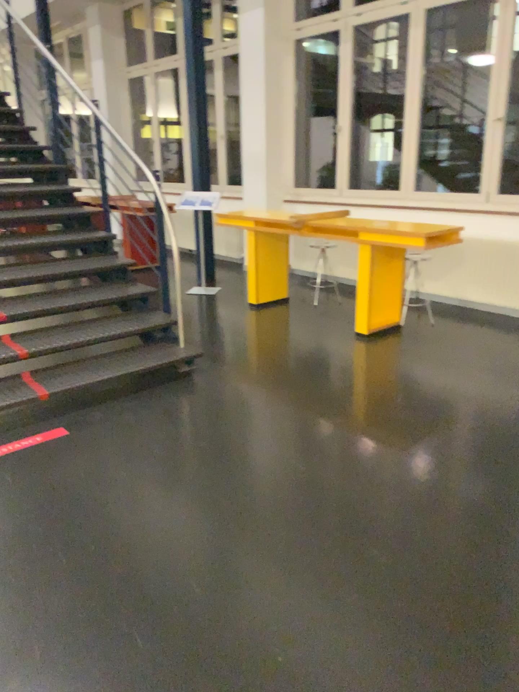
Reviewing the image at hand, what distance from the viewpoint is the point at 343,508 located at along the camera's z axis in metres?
2.38

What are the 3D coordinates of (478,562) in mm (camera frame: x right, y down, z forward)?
(795, 809, 2061)

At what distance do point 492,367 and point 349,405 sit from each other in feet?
3.81

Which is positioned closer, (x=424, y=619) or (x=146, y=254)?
(x=424, y=619)

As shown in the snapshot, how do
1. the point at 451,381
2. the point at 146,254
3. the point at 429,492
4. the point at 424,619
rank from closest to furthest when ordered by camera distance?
the point at 424,619
the point at 429,492
the point at 451,381
the point at 146,254

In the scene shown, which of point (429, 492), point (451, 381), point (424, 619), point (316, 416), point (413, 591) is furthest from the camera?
point (451, 381)

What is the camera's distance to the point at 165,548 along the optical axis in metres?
2.17

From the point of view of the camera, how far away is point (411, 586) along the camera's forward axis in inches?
76.8

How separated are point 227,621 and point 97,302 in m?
2.74

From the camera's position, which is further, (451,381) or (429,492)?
(451,381)

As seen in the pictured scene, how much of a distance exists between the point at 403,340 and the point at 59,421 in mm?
2601

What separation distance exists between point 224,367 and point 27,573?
6.92ft

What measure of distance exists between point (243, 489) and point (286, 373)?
4.60 feet

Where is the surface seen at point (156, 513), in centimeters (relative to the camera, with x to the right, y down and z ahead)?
(-42, 73, 238)

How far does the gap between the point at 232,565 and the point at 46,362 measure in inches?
80.5

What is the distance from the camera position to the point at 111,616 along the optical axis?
1851 mm

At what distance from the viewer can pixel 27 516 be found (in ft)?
7.79

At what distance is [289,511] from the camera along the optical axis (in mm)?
2377

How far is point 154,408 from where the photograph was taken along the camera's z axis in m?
3.40

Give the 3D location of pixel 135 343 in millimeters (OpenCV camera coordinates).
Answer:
(-867, 35, 4016)

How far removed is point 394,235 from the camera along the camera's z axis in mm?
4258

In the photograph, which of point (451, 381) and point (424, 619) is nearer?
point (424, 619)

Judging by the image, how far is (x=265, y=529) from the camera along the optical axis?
7.42ft
